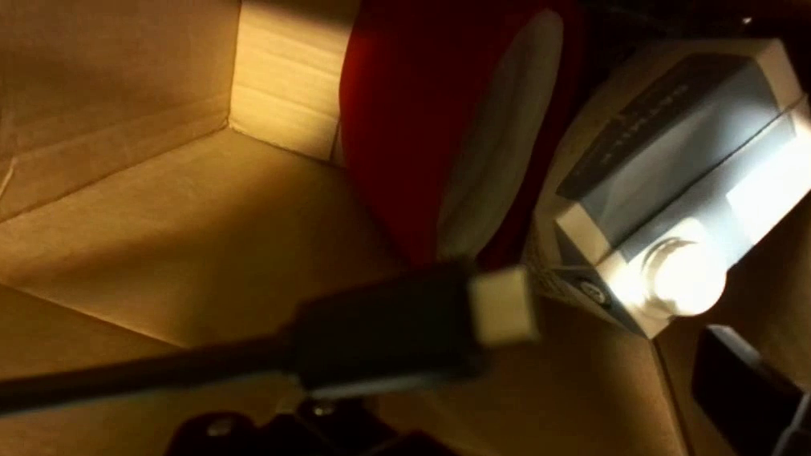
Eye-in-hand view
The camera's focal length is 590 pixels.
Prompt: distance the cardboard box at pixel column 136, row 213 and the round white cap at pixel column 685, row 269
Response: ~24.6 centimetres

Prompt: I'd like to know the width of the round white cap at pixel column 685, row 269.
Response: ~2.7 centimetres

Prompt: Need the closer of the cardboard box at pixel column 136, row 213 and the round white cap at pixel column 685, row 269 to the camera.
Response: the round white cap

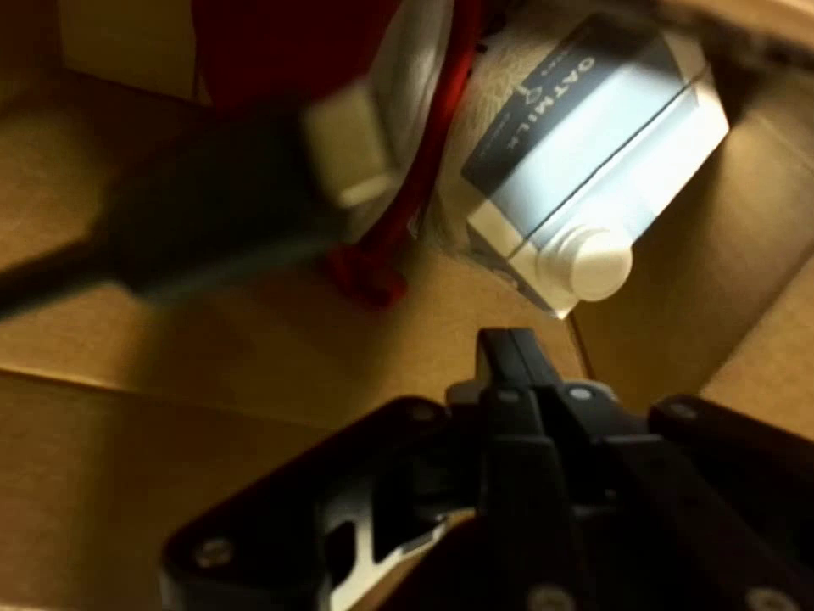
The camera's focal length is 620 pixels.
Prompt: I'd like to know the width of the white cap at pixel column 586, row 261.
Response: ~2.7 centimetres

